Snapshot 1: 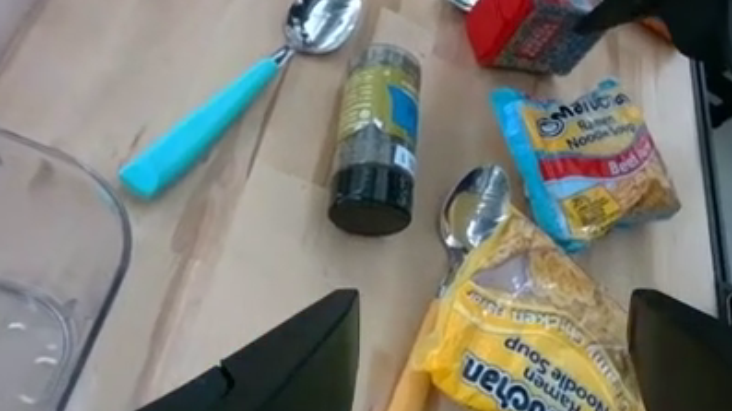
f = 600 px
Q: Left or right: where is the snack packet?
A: right
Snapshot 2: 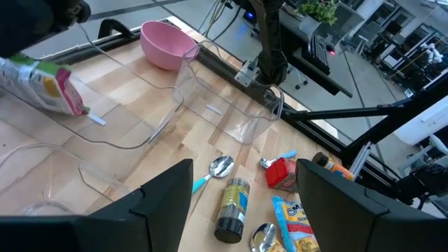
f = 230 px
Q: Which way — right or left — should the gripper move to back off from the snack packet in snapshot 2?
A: right
